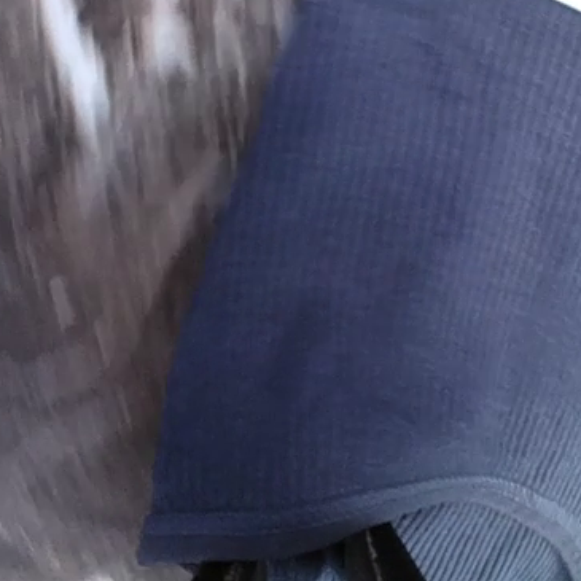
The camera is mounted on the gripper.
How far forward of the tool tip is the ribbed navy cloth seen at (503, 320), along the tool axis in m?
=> 0.013 metres
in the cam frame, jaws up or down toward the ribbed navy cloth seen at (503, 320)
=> up
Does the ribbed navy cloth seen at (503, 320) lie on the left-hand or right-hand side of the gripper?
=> right
